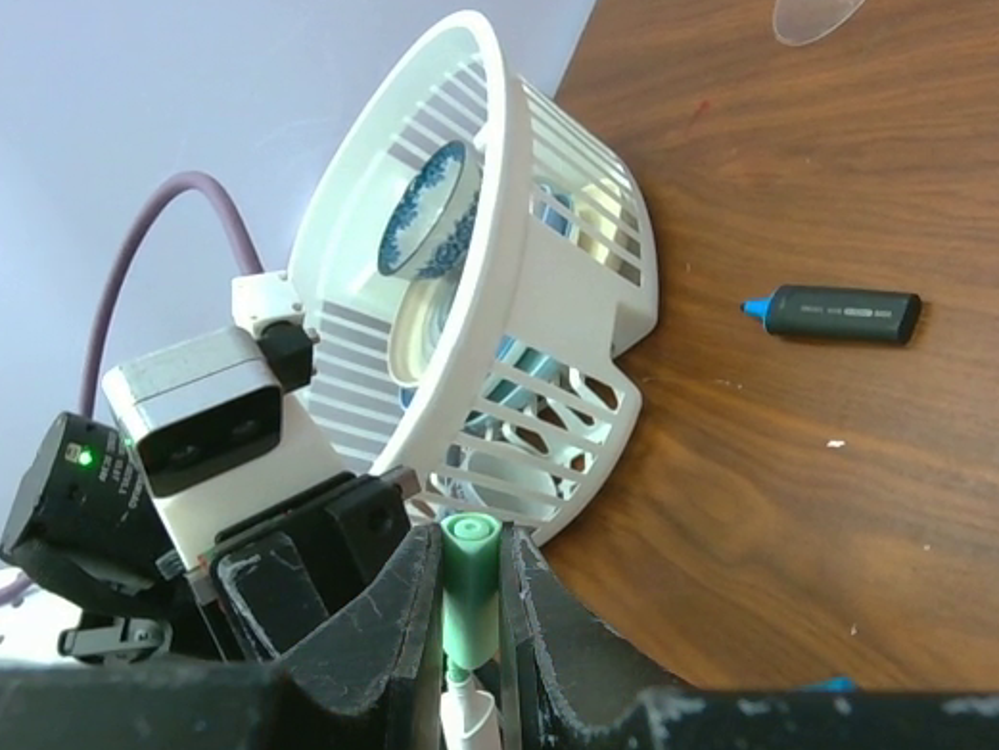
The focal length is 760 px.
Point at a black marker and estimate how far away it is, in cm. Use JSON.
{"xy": [833, 313], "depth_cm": 36.3}
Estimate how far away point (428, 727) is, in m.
0.10
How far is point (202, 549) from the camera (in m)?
0.23
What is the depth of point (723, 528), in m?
0.40
